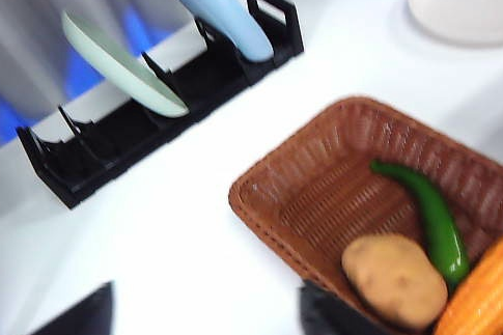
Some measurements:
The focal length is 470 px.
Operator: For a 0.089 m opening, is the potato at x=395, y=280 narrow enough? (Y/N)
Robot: Y
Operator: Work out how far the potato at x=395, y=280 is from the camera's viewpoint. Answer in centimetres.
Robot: about 38.2 cm
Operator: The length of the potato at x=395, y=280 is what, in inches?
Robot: about 3.7 in
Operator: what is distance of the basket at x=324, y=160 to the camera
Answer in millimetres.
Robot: about 540 mm
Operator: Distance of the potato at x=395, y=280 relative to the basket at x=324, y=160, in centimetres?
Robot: about 19.4 cm
